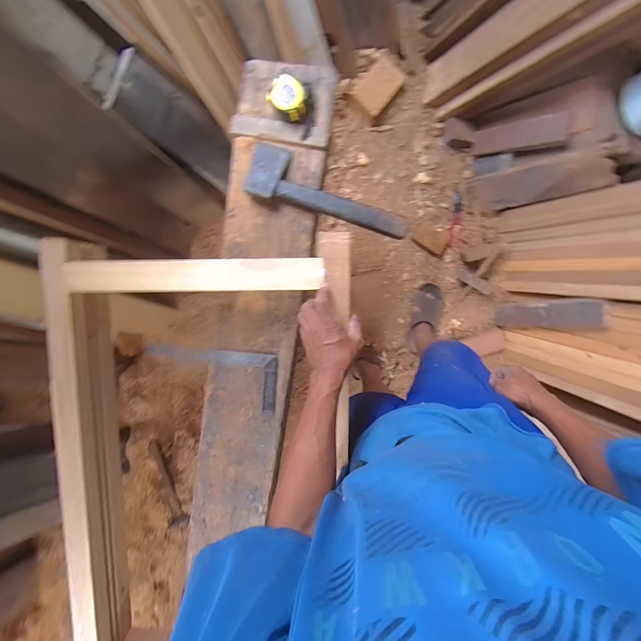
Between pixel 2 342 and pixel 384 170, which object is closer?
pixel 2 342

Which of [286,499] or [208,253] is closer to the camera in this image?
[286,499]

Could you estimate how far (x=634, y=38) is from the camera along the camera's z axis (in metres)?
0.875

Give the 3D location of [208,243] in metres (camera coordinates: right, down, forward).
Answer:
(-0.391, -0.266, 1.089)

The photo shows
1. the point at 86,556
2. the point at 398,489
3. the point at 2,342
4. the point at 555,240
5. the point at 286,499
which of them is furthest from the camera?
the point at 555,240

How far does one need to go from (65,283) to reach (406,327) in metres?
1.043

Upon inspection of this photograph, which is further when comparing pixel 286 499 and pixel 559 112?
pixel 559 112

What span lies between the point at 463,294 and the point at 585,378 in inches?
17.53

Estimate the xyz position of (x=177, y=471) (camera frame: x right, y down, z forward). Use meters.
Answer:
(-0.461, 0.488, 1.010)

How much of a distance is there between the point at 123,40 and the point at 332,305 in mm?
745

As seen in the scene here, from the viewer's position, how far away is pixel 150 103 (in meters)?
0.736

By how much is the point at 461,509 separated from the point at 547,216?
1.031 metres

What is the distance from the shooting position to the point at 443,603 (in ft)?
0.633

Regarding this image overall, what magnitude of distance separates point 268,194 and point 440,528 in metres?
0.574

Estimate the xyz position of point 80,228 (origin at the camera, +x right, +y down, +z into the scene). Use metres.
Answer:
(-0.579, -0.222, 0.755)

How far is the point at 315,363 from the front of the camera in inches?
20.40

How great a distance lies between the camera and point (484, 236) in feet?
3.683

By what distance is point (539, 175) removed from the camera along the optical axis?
3.089 feet

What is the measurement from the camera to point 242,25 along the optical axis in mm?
754

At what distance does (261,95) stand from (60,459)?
804 mm

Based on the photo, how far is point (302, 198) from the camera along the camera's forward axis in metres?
0.618

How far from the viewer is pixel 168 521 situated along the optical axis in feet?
3.205

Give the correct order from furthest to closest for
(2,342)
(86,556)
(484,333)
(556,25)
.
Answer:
(484,333)
(2,342)
(556,25)
(86,556)
